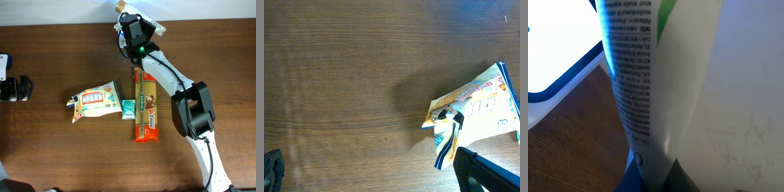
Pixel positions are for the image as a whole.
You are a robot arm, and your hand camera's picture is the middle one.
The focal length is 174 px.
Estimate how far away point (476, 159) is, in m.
0.077
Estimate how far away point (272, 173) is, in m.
0.086
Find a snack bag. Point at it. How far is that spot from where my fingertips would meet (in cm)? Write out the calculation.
Where the fingertips would meet: at (368, 157), depth ≈ 9.5 cm
Snack bag: at (476, 115), depth ≈ 29.9 cm
Ahead = object depth − fingertip depth = 29.9 − 9.5 = 20.4 cm
Right of the fingertips ≈ 18.6 cm
Down from the fingertips ≈ -0.1 cm
Distance = √(ahead² + right² + down²) = √(20.4² + 18.6² + (-0.1)²) = 27.6 cm
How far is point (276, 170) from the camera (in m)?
0.090
